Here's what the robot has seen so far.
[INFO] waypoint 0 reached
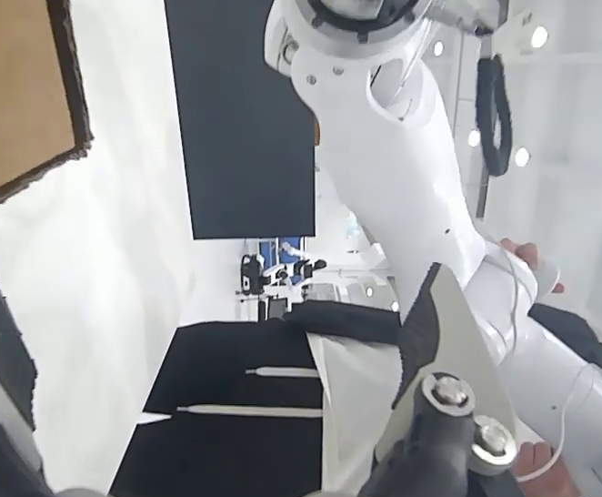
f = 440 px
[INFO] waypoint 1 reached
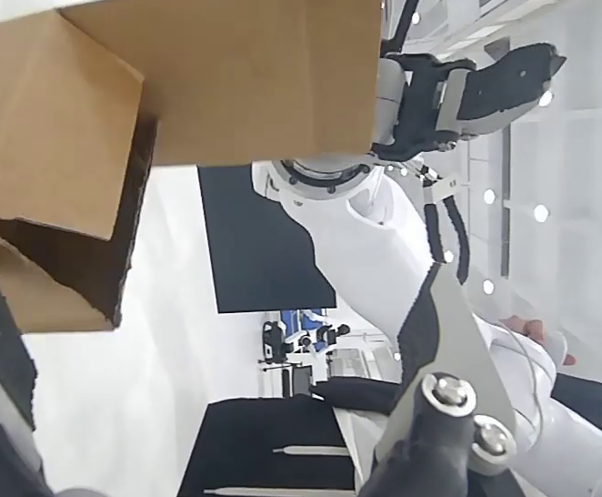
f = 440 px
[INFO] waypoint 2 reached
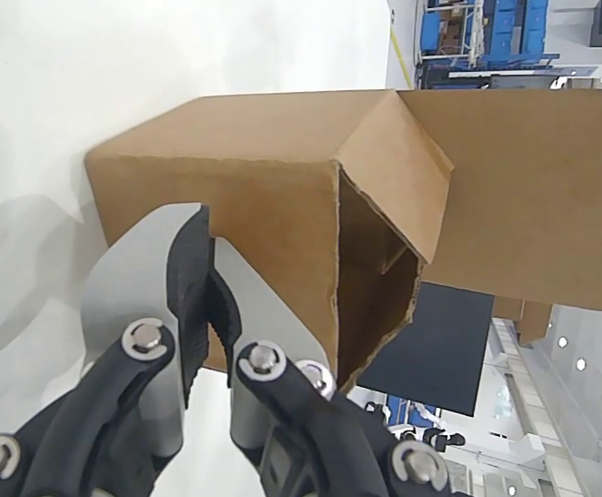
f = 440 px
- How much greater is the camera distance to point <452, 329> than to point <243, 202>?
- by 1.049 m
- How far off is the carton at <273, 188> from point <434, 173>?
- The distance is about 0.076 m.
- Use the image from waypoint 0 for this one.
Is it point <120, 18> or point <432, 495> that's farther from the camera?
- I think point <120, 18>.
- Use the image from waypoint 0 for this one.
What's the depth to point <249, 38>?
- Depth: 1.051 m.
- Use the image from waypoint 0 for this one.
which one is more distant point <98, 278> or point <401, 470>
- It's point <98, 278>.
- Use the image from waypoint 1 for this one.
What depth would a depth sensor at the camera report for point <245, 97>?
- 0.161 m.
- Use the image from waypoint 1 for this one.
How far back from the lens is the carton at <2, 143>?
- The carton at <2, 143> sits about 0.099 m away.
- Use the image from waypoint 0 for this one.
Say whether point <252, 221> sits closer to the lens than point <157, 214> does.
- no
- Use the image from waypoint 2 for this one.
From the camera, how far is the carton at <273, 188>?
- 0.115 m.
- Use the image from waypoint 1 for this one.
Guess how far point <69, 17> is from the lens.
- Maybe 0.125 m.
